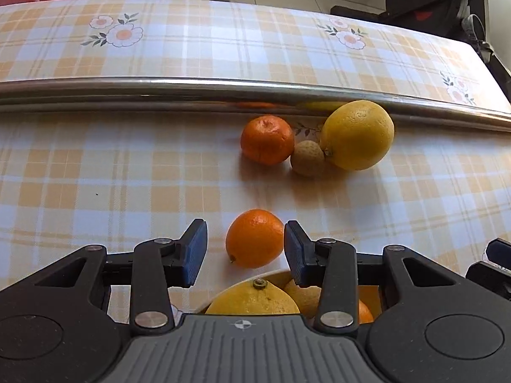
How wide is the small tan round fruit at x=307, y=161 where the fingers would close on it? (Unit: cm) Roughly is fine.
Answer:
3 cm.
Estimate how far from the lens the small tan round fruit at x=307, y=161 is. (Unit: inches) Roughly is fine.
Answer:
9 in.
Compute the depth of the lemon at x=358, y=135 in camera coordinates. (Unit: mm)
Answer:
224 mm.
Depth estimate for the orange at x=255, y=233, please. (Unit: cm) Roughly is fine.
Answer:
19 cm.
